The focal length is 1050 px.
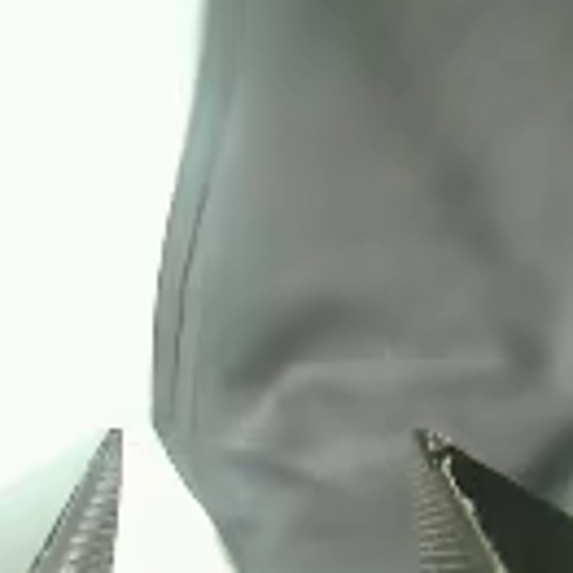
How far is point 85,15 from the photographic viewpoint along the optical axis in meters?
0.183

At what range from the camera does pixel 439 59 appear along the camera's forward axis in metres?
0.223

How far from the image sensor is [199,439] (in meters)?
0.294

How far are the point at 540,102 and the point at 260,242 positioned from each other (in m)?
0.073

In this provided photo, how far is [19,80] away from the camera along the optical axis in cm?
18.8

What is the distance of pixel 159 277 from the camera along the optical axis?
0.240 m

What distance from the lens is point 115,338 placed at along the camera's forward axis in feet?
0.814

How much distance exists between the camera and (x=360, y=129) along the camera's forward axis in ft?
0.752

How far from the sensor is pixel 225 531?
338 millimetres

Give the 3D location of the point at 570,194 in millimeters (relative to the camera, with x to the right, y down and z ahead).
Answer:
(75, -24, 277)

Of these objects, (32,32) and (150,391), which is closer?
(32,32)

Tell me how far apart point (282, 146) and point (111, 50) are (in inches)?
1.87

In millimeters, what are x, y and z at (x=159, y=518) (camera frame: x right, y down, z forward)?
(-38, 70, 315)

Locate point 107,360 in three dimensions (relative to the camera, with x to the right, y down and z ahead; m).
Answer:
(-0.043, 0.018, 0.253)

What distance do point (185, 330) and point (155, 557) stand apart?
0.107m

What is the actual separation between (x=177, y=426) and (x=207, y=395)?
0.013 meters

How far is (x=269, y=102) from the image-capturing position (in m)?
0.213

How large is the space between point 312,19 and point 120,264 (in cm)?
6.8
